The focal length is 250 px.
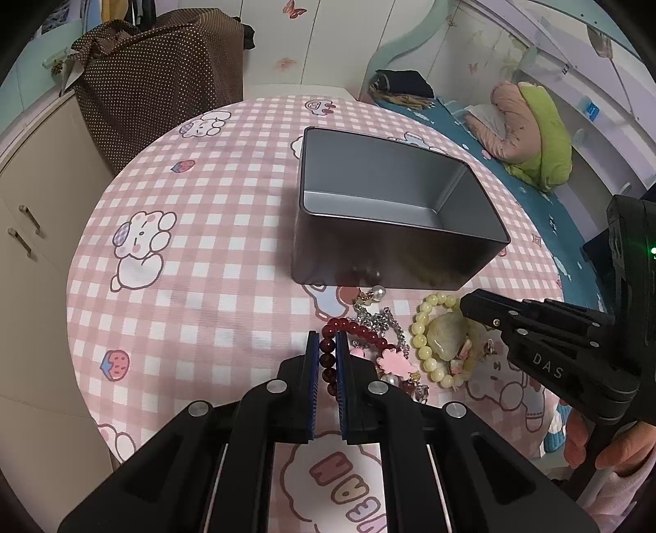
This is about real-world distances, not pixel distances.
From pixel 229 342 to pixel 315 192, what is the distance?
0.487 feet

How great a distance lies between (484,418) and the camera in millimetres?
143

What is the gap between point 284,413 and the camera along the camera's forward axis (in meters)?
0.07

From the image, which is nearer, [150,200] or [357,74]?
[150,200]

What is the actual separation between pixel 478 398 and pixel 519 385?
5.4 centimetres

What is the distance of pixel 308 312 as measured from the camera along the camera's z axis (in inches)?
6.56

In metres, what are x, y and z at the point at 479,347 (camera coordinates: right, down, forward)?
(0.121, 0.058, 0.172)

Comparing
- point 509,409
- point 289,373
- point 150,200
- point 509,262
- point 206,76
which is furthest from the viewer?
point 206,76

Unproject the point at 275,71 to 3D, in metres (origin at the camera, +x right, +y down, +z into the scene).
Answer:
(-0.310, -1.173, 1.092)

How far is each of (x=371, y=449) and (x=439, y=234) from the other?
13.4cm

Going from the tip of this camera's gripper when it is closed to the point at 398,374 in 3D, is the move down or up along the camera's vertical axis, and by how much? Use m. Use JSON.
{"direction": "down", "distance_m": 0.026}

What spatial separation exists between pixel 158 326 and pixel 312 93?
4.689 feet

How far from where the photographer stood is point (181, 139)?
246 mm

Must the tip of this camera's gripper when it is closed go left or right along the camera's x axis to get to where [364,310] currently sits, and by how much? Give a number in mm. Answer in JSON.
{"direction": "right", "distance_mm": 25}

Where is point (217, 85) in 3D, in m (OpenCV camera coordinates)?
(-0.343, -0.583, 0.560)

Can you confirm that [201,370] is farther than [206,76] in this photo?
No

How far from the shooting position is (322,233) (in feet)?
0.43

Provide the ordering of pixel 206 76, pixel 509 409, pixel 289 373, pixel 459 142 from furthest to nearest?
pixel 459 142 > pixel 206 76 > pixel 509 409 > pixel 289 373

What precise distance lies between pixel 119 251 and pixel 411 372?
242mm

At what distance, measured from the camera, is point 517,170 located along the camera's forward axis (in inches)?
40.74

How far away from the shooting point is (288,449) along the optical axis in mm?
119

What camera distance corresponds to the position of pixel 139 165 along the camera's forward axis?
21.3cm

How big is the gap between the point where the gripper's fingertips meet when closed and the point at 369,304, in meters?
0.06

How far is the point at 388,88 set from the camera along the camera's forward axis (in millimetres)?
1066

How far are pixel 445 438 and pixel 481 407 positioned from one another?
135 mm

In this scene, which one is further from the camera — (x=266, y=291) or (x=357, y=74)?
(x=357, y=74)

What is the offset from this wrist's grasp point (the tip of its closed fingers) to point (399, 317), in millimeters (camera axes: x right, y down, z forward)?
(50, -4, 46)
